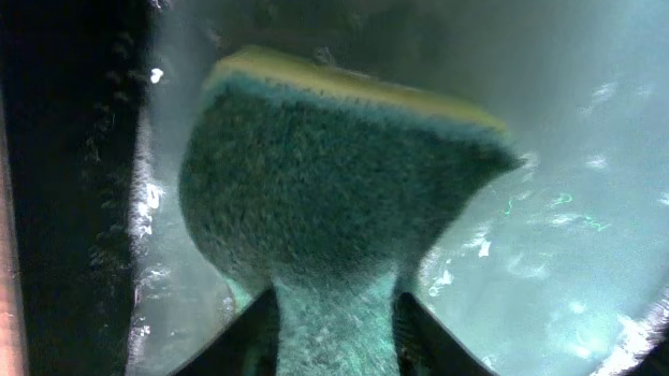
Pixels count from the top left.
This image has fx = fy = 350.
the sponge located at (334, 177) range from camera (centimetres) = 7.7
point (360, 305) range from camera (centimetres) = 8.7
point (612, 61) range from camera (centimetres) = 8.6
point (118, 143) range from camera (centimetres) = 9.1
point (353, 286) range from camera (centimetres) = 8.5
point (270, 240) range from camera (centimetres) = 8.1
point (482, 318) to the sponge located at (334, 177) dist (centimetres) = 8.1
